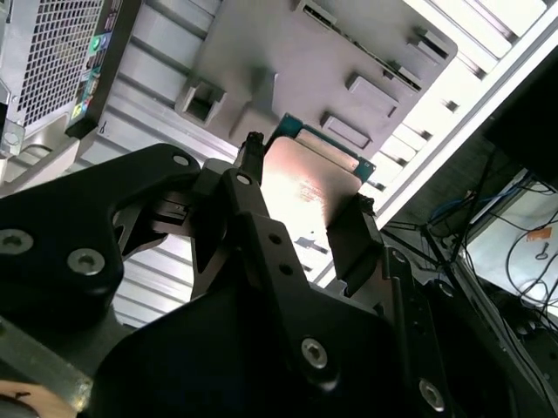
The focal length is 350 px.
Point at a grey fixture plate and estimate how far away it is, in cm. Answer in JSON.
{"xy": [270, 35], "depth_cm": 33.0}
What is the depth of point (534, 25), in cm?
33.1
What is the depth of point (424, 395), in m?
0.065
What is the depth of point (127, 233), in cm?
9.3
